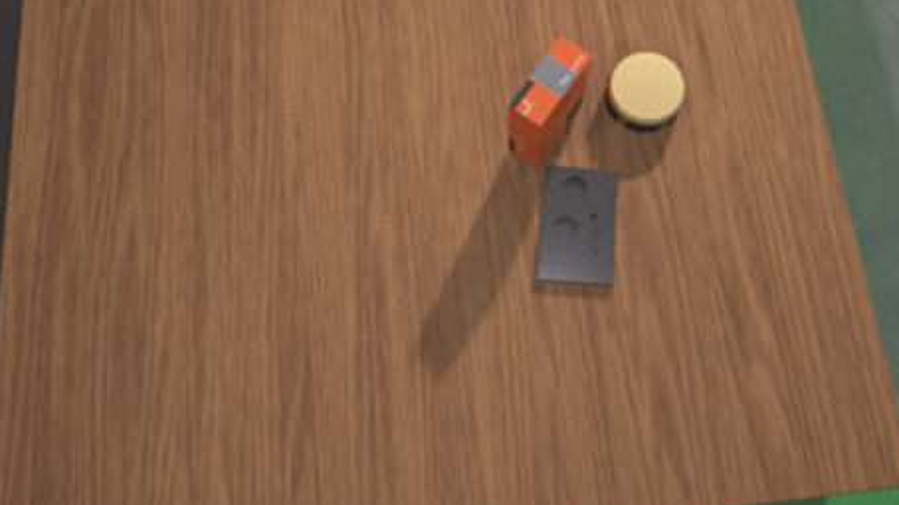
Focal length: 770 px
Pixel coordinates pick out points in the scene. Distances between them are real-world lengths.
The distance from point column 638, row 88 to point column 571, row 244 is 18.2 centimetres.
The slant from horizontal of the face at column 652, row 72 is 0°.
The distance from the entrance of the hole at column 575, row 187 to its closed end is 0.5 centimetres.
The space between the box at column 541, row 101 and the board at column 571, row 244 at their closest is 0.7 centimetres.
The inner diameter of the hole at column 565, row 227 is 2.5 centimetres.
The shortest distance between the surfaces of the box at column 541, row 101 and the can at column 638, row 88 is 2.6 centimetres.
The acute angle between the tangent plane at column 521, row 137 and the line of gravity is 0°.
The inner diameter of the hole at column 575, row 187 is 2.6 centimetres.
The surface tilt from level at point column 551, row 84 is 0°.
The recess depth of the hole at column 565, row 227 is 0.5 centimetres.
